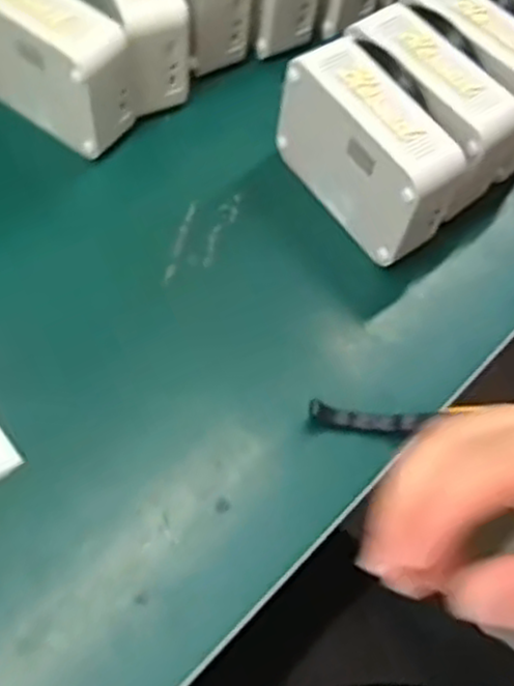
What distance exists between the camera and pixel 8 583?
0.434 m

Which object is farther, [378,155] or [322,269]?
[322,269]

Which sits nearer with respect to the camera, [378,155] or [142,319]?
[378,155]

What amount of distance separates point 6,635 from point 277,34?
436 millimetres

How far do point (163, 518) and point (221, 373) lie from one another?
95mm

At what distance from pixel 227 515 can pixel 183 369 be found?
0.095 m

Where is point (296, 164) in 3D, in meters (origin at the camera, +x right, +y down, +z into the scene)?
(0.029, -0.129, 0.541)

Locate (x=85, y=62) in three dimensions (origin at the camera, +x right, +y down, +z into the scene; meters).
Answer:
(-0.106, -0.174, 0.464)

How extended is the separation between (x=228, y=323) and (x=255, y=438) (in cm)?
7.7

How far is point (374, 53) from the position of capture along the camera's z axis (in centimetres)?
47.5

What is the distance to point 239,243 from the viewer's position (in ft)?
1.710

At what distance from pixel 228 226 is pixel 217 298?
5.6 centimetres

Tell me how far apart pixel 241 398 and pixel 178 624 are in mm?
132

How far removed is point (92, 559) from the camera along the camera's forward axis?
1.448 feet

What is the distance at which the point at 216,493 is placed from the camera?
45.6 cm

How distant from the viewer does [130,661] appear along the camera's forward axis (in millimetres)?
421

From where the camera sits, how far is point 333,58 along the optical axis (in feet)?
1.542

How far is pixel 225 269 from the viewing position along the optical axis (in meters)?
0.513

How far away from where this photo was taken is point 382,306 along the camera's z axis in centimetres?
51.7

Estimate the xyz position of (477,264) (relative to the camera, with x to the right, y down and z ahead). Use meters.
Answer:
(0.156, -0.057, 0.542)
